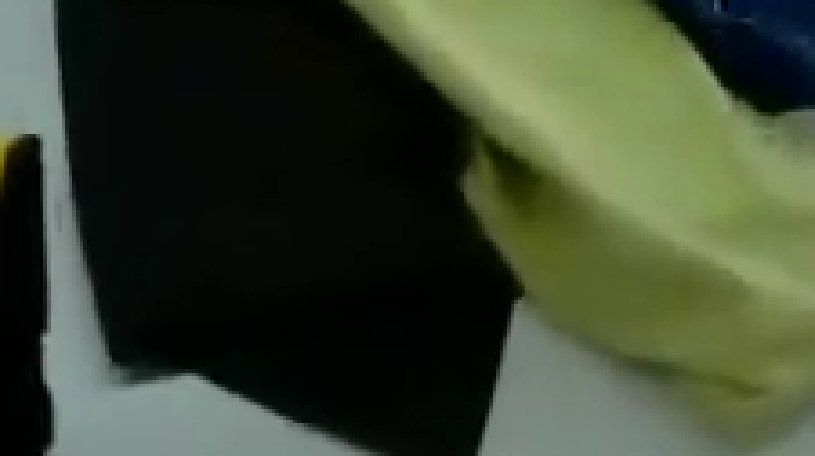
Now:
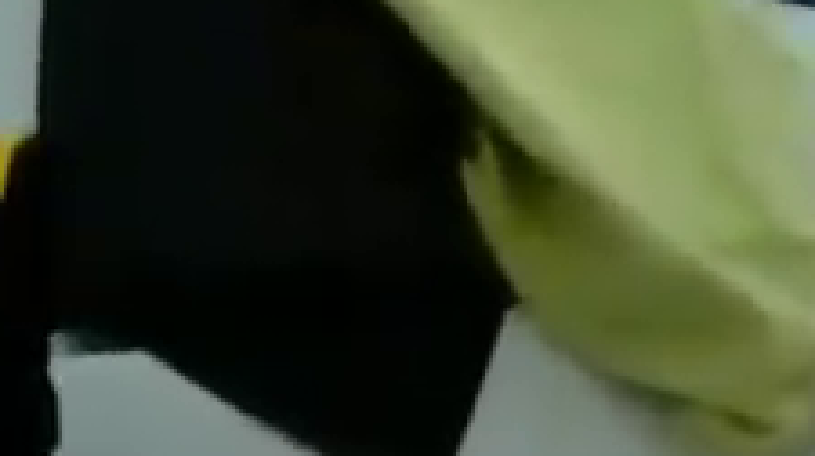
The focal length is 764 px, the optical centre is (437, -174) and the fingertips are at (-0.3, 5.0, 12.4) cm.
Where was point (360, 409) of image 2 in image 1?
[381, 399]
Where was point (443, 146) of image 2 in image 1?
[442, 161]
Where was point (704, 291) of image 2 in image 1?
[698, 274]
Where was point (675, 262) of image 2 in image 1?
[670, 252]
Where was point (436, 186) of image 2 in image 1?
[437, 196]
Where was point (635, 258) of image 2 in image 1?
[627, 249]
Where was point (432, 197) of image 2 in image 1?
[433, 206]
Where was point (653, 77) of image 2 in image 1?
[638, 79]
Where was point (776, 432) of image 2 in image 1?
[767, 393]
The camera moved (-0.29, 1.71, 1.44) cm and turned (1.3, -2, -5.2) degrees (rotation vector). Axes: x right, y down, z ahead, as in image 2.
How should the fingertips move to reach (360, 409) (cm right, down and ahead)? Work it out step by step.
Same point in image 1: (381, 399)
Lens distortion: too large to triangulate
Estimated depth ~ 13.7 cm
Right of the camera ~ -1.8 cm
Down from the camera ~ 13.4 cm
From the fingertips = (right, down, depth) - fingertips = (-1.8, 13.4, 13.7) - (-0.3, 5.0, 12.4) = (-1.5, 8.4, 1.3) cm
Between the fingers? no
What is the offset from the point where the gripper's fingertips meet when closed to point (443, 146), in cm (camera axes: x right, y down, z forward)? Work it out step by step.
Same point in image 1: (442, 161)
Lens distortion: too large to triangulate
Estimated depth ~ 20.9 cm
Right of the camera ~ 0.2 cm
Down from the camera ~ 9.4 cm
From the fingertips = (right, down, depth) - fingertips = (0.2, 9.4, 20.9) - (-0.3, 5.0, 12.4) = (0.5, 4.4, 8.5) cm
Between the fingers? no
